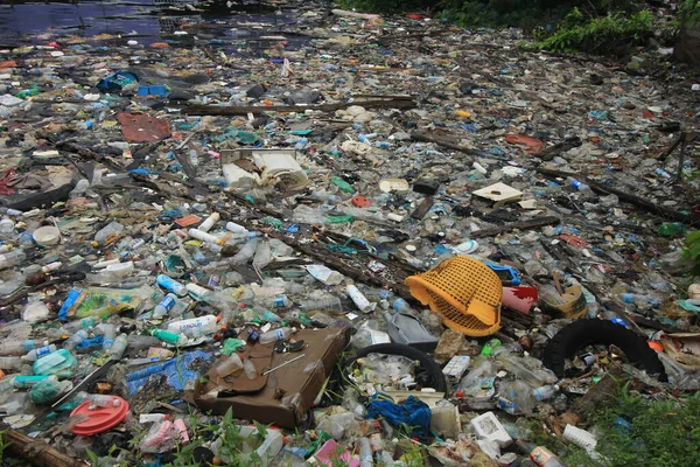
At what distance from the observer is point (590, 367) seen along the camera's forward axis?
123 inches

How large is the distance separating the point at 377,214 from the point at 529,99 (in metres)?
4.66

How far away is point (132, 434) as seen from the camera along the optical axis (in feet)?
8.54

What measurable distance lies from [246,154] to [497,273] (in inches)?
121

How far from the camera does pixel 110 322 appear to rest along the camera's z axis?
3.36 m

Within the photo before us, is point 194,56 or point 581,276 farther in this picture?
point 194,56

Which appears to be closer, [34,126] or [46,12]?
[34,126]

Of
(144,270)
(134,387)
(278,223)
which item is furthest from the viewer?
(278,223)

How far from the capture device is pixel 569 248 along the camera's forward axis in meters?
4.50

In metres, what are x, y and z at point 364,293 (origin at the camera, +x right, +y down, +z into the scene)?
(0.10, 0.43, 3.81)

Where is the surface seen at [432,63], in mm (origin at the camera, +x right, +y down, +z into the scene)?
(1589, -3279, 10234)

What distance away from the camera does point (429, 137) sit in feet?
21.7

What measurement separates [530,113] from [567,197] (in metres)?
2.75

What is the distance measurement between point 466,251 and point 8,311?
11.0 feet

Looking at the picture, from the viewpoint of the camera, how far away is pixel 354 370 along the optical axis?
301 cm

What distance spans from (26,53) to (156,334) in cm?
862

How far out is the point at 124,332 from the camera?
329 cm

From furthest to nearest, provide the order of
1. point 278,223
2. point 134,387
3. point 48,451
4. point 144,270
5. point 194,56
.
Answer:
1. point 194,56
2. point 278,223
3. point 144,270
4. point 134,387
5. point 48,451

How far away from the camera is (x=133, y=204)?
4836mm

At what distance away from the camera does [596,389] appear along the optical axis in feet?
9.36

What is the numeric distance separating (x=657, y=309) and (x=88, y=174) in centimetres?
520

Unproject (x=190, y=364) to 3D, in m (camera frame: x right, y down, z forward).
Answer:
(-0.92, 0.76, 3.06)

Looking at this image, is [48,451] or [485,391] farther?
[485,391]
